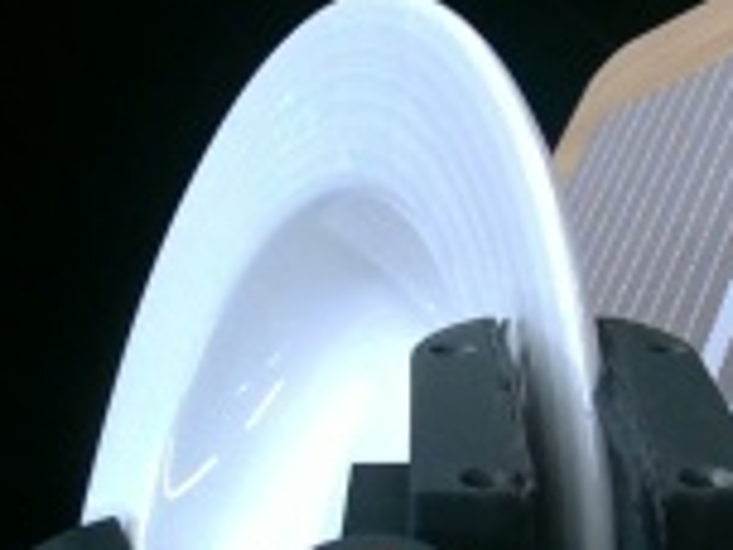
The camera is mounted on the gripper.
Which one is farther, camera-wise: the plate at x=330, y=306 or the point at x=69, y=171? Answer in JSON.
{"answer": "point at x=69, y=171"}

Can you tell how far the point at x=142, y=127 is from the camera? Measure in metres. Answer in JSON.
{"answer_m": 1.155}

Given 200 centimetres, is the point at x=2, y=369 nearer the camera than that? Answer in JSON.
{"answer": true}

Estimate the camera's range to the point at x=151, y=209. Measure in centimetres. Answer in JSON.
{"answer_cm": 116.3}

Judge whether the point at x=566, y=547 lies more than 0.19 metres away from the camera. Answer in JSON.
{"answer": false}

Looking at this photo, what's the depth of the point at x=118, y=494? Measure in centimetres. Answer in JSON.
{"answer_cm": 25.8}

